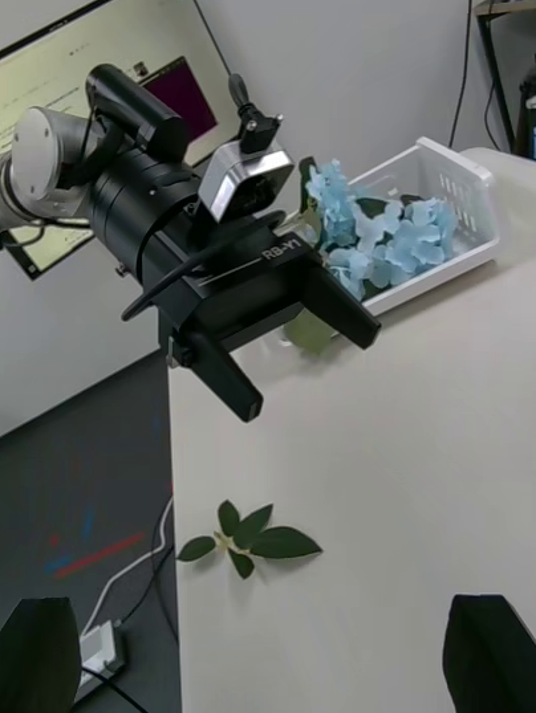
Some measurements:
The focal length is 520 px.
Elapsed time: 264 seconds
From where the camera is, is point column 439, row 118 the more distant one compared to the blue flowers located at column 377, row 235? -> Yes
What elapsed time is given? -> 264 seconds
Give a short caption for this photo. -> Robot gripper over a table with artificial flowers
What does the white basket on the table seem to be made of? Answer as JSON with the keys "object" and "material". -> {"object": "white basket", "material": "plastic"}
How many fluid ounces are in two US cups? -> Two US cups hold 16 US fluid ounces.
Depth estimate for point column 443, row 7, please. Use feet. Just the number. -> 6.8
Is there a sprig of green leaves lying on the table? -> Yes, there is.
